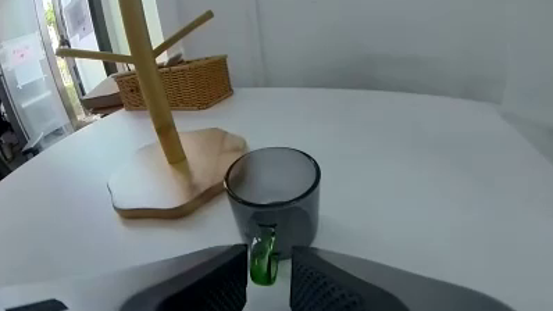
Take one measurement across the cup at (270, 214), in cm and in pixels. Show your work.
Real span ≈ 4.4 cm
Edge pixels: (238, 224), (317, 201)
Span in the image = √((317 − 238)² + (224 − 201)²) = 82 px
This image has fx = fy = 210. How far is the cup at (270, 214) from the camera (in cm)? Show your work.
Distance = focal length × real span / span in the image = 210 × 4.4 / 82 = 11.3 cm
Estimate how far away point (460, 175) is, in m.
0.16
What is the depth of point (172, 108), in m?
0.44
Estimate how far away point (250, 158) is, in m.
0.14
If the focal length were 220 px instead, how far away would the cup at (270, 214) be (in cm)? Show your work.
Distance = focal length × real span / span in the image = 220 × 4.4 / 82 = 11.8 cm
